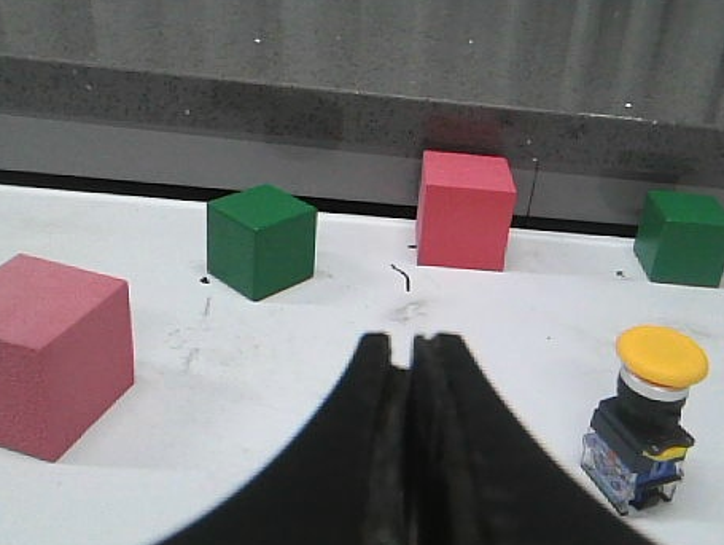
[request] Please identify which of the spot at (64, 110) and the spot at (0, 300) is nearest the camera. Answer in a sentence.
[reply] For the spot at (64, 110) versus the spot at (0, 300), closer to the camera is the spot at (0, 300).
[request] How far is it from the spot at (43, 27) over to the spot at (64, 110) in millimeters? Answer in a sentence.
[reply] The segment joining the spot at (43, 27) and the spot at (64, 110) has a length of 95 millimetres.
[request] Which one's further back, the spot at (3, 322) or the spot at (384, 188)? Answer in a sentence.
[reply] Comparing the spot at (384, 188) and the spot at (3, 322), the more distant object is the spot at (384, 188).
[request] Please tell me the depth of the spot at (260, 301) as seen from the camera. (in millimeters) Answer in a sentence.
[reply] The spot at (260, 301) has a depth from the camera of 478 millimetres.
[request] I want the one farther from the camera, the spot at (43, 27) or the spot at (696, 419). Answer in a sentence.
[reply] Comparing how far the spot at (43, 27) and the spot at (696, 419) are from the camera, the farther is the spot at (43, 27).
